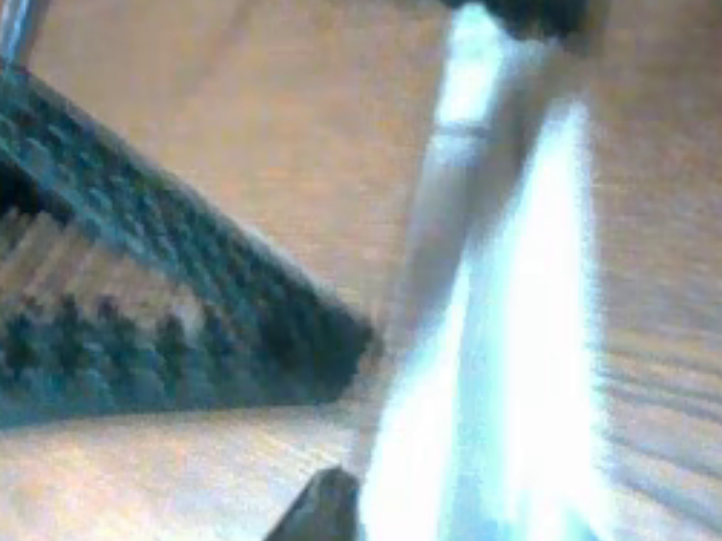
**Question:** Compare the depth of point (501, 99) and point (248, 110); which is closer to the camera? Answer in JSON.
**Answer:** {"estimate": "point (501, 99)"}

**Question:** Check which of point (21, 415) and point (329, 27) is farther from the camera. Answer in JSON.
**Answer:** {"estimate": "point (329, 27)"}

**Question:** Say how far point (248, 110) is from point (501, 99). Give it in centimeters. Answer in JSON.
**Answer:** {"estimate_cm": 13.0}

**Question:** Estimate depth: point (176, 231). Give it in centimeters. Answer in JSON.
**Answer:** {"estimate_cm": 14.4}

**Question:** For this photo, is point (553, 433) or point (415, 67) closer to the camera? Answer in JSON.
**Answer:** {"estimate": "point (553, 433)"}

